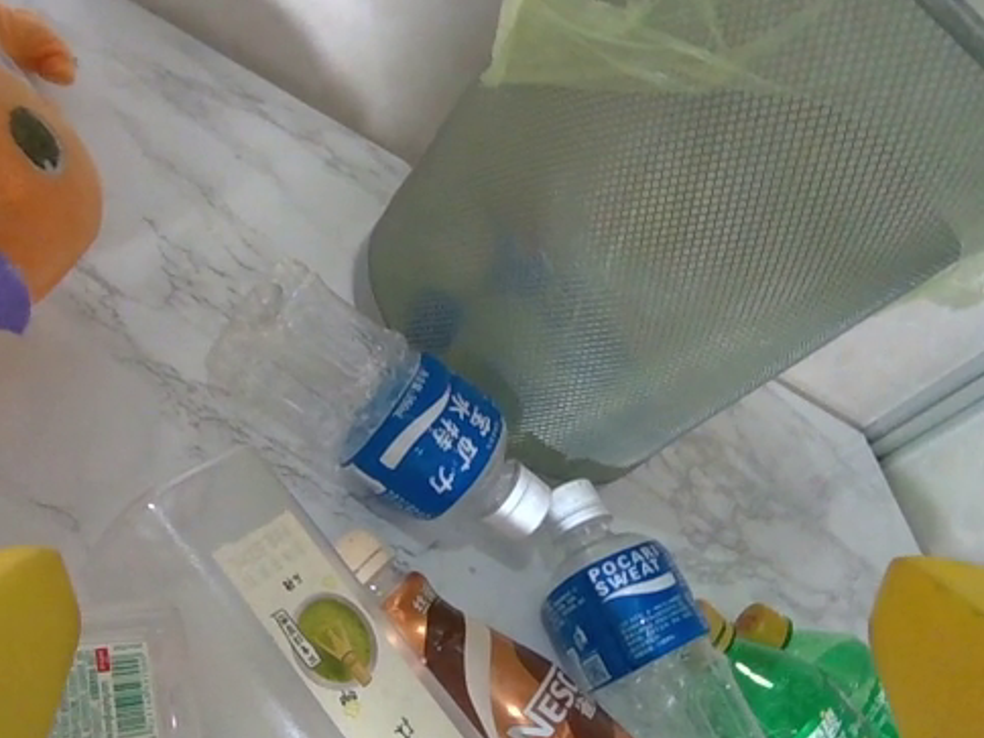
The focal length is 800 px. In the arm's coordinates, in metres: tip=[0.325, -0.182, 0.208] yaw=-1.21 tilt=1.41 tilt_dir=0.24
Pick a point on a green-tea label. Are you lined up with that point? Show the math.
Green-tea label: at (305, 643)
Going straight down, the gripper lands: below the picture
Offset right in the picture ≈ 0.041 m
Offset up in the picture ≈ 0.066 m
Picture right, in the arm's axes = (cos(yaw), sin(yaw)) = (cos(-1.21), sin(-1.21)) = (0.353, -0.936)
Picture up, in the arm's axes = (-sin(yaw), cos(yaw)) = (0.936, 0.353)
Move = offset right × picture right + offset up × picture up = 0.041 × (0.353, -0.936) + 0.066 × (0.936, 0.353) = (0.076, -0.015) m
New position = tip + move = (0.325, -0.182) + (0.076, -0.015) = (0.401, -0.197) m
Distance to move = √(0.076² + (-0.015)²) = 0.077 m
Lined up (within 0.02 m)? 0.077 ≥ 0.02, so no
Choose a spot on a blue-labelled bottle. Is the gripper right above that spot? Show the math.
Blue-labelled bottle: at (409, 432)
Going straight down, the gripper lands: below the picture
Offset right in the picture ≈ 0.070 m
Offset up in the picture ≈ 0.169 m
Picture right, in the arm's axes = (cos(yaw), sin(yaw)) = (cos(-1.21), sin(-1.21)) = (0.353, -0.936)
Picture up, in the arm's axes = (-sin(yaw), cos(yaw)) = (0.936, 0.353)
Move = offset right × picture right + offset up × picture up = 0.070 × (0.353, -0.936) + 0.169 × (0.936, 0.353) = (0.183, -0.006) m
New position = tip + move = (0.325, -0.182) + (0.183, -0.006) = (0.508, -0.188) m
Distance to move = √(0.183² + (-0.006)²) = 0.183 m
Lined up (within 0.02 m)? 0.183 ≥ 0.02, so no
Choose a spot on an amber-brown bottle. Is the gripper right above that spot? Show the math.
Amber-brown bottle: at (509, 726)
Going straight down, the gripper lands: below the picture
Offset right in the picture ≈ 0.123 m
Offset up in the picture ≈ 0.067 m
Picture right, in the arm's axes = (cos(yaw), sin(yaw)) = (cos(-1.21), sin(-1.21)) = (0.353, -0.936)
Picture up, in the arm's axes = (-sin(yaw), cos(yaw)) = (0.936, 0.353)
Move = offset right × picture right + offset up × picture up = 0.123 × (0.353, -0.936) + 0.067 × (0.936, 0.353) = (0.106, -0.091) m
New position = tip + move = (0.325, -0.182) + (0.106, -0.091) = (0.431, -0.273) m
Distance to move = √(0.106² + (-0.091)²) = 0.140 m
Lined up (within 0.02 m)? 0.140 ≥ 0.02, so no
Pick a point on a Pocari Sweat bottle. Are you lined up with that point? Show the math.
Pocari Sweat bottle: at (631, 625)
Going straight down, the gripper lands: below the picture
Offset right in the picture ≈ 0.186 m
Offset up in the picture ≈ 0.125 m
Picture right, in the arm's axes = (cos(yaw), sin(yaw)) = (cos(-1.21), sin(-1.21)) = (0.353, -0.936)
Picture up, in the arm's axes = (-sin(yaw), cos(yaw)) = (0.936, 0.353)
Move = offset right × picture right + offset up × picture up = 0.186 × (0.353, -0.936) + 0.125 × (0.936, 0.353) = (0.183, -0.130) m
New position = tip + move = (0.325, -0.182) + (0.183, -0.130) = (0.508, -0.312) m
Distance to move = √(0.183² + (-0.130)²) = 0.224 m
Lined up (within 0.02 m)? 0.224 ≥ 0.02, so no
